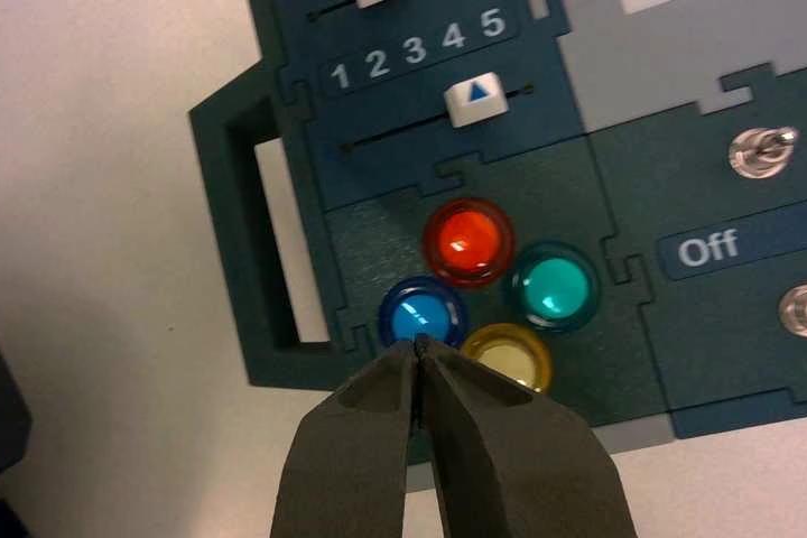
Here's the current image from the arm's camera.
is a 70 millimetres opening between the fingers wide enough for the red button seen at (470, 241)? Yes
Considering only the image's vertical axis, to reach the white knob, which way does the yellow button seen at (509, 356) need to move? Up
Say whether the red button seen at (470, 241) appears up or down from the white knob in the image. Down
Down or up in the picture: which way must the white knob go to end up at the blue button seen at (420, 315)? Down
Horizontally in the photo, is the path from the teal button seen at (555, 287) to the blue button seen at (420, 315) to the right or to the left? Left
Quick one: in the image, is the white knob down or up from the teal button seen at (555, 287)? Up
